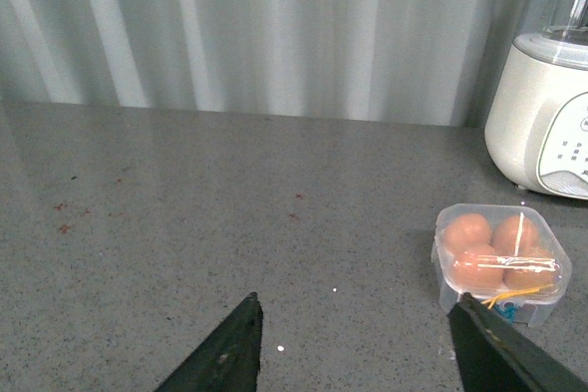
Query: Is the egg @ (470, 229) within a radius of 6 inches around the gripper fingertips? Yes or no?
Result: no
